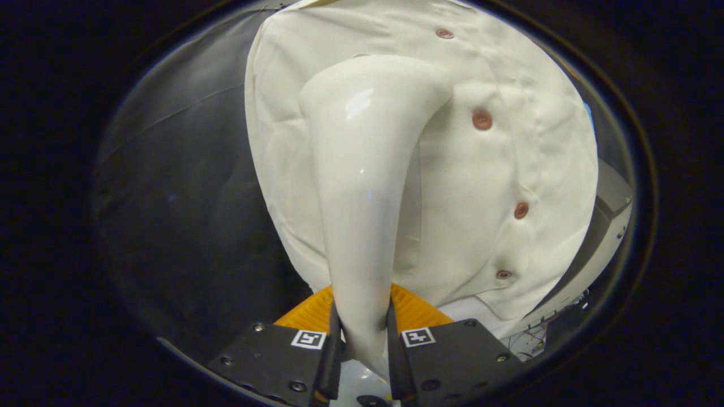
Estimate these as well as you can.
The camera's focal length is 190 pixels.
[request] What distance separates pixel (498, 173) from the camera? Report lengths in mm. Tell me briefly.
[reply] The range from the camera to pixel (498, 173) is 119 mm.
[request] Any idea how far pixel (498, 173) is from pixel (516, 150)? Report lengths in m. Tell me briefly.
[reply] The distance of pixel (498, 173) from pixel (516, 150) is about 0.032 m.
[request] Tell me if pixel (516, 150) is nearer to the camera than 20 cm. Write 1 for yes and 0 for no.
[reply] 1
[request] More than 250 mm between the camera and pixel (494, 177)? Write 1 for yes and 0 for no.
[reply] 0
